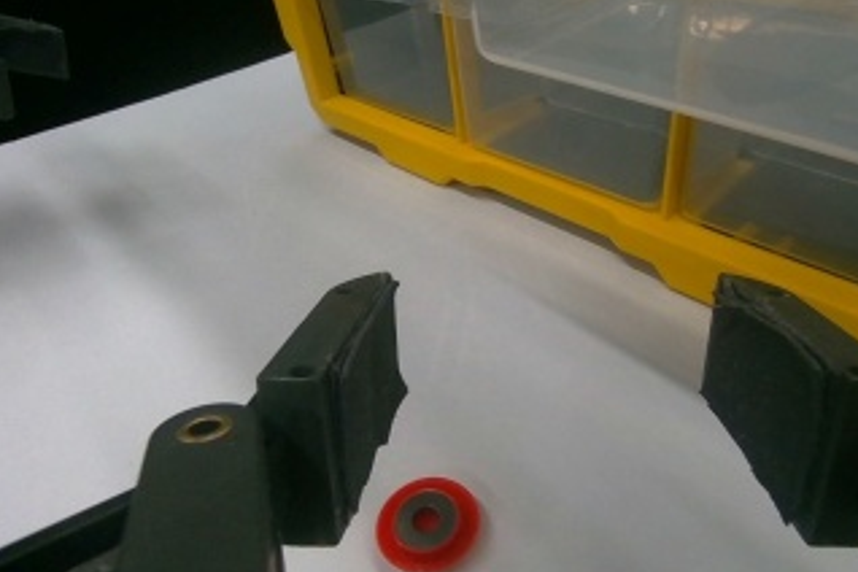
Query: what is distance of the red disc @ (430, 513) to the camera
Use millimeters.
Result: 167mm
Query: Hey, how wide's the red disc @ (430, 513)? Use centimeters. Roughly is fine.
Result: 3cm
